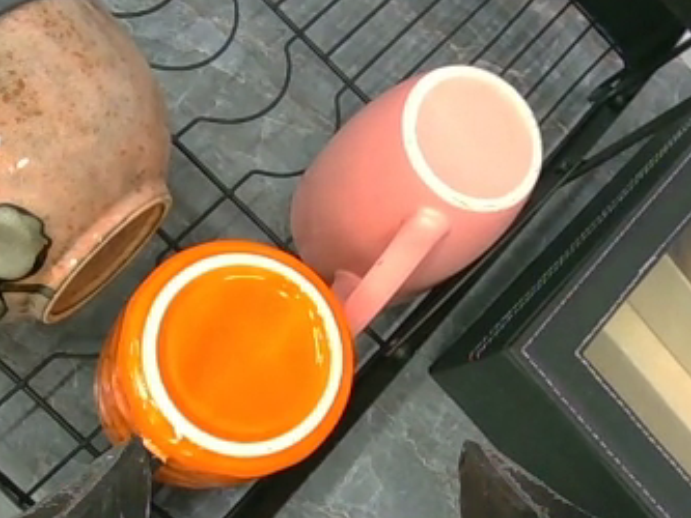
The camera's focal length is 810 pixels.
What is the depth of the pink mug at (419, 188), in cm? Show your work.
Actual size ≈ 7.3 cm
Edges: (364, 109), (471, 262)
Size in the image = √((471 − 364)² + (262 − 109)²) = 187 px
Depth = focal length × actual size ÷ size in the image = 810 × 7.3 ÷ 187 = 31.6 cm
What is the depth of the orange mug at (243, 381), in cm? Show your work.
Actual size ≈ 8.1 cm
Edges: (134, 291), (318, 443)
Size in the image = √((318 − 134)² + (443 − 291)²) = 239 px
Depth = focal length × actual size ÷ size in the image = 810 × 8.1 ÷ 239 = 27.5 cm
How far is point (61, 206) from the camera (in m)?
0.253
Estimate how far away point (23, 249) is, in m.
0.255
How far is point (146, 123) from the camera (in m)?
0.274
